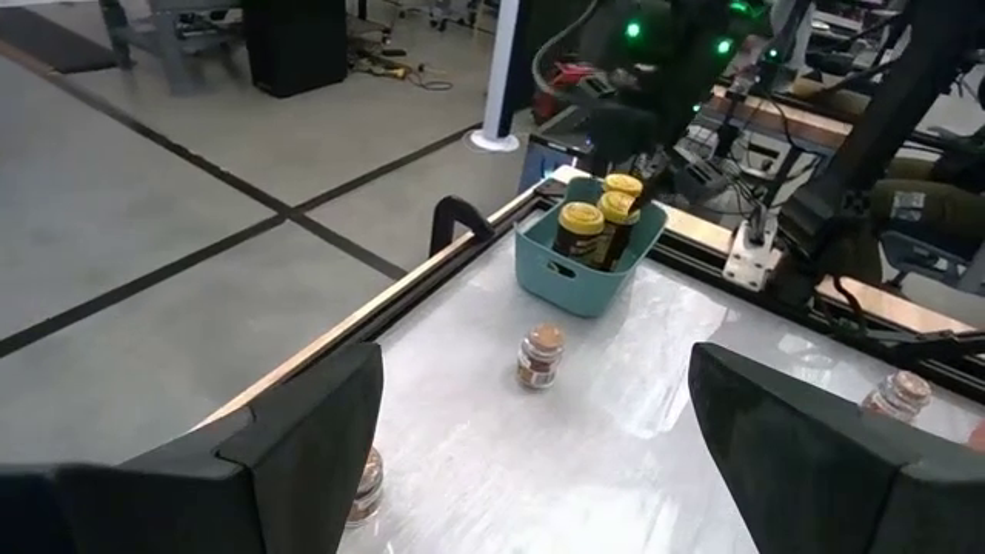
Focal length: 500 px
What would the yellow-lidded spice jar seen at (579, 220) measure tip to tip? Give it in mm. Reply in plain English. 62 mm.
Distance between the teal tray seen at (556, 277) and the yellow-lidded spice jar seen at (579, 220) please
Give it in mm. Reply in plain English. approx 68 mm
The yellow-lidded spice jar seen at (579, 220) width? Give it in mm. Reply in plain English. 44 mm or so.
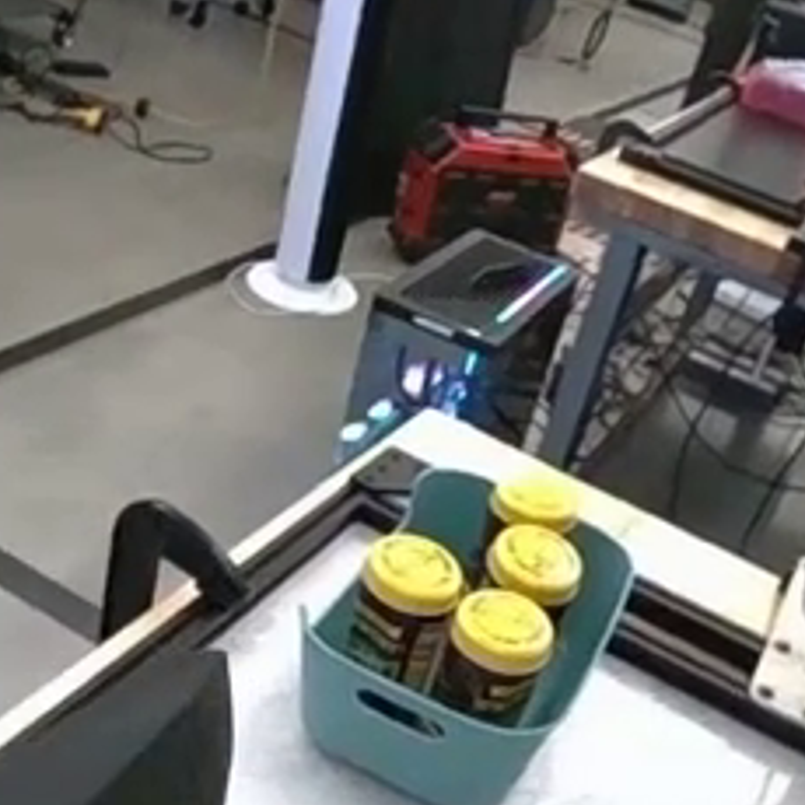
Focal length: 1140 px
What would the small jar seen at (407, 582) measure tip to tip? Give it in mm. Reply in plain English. 70 mm.
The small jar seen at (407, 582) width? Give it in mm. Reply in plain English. 45 mm or so.
